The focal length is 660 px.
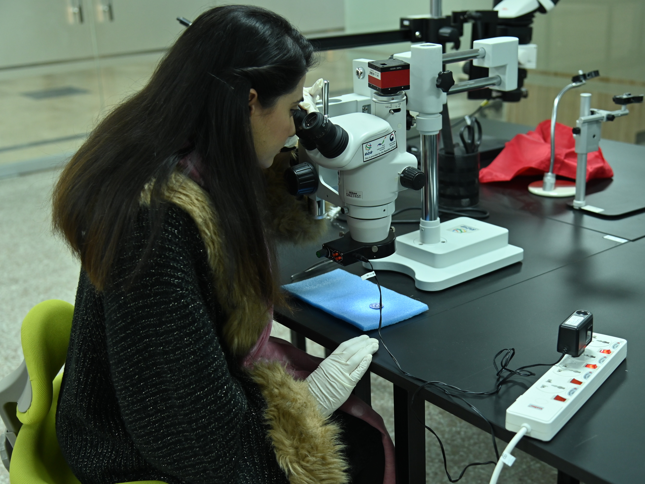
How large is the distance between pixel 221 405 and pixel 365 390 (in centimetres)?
49

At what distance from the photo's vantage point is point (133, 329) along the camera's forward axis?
0.95 meters

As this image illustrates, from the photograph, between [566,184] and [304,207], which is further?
[566,184]

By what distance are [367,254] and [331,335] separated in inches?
6.6

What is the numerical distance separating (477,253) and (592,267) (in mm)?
245

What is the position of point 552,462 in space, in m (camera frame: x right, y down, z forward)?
(0.30, 0.29, 0.87)

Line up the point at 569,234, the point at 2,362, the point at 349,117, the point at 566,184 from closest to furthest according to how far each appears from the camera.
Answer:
the point at 349,117 < the point at 569,234 < the point at 566,184 < the point at 2,362

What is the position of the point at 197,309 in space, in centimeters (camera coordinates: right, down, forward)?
(-18, 10, 97)

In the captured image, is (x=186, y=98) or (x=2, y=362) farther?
(x=2, y=362)

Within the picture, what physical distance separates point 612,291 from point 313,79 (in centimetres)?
469

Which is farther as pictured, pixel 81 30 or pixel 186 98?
pixel 81 30

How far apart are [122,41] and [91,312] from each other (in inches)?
161

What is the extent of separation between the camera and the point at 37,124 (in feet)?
15.4

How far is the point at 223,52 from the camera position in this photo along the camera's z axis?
3.33 ft

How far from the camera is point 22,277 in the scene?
302cm

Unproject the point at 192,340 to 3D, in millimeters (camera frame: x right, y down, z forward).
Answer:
(-188, 142, 955)

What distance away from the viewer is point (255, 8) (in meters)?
1.08

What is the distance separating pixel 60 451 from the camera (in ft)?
4.06

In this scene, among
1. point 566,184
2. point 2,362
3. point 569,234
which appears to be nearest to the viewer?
point 569,234

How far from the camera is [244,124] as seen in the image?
103cm

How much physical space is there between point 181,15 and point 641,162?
365cm

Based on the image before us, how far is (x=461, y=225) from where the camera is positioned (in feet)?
4.99

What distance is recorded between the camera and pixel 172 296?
3.10ft
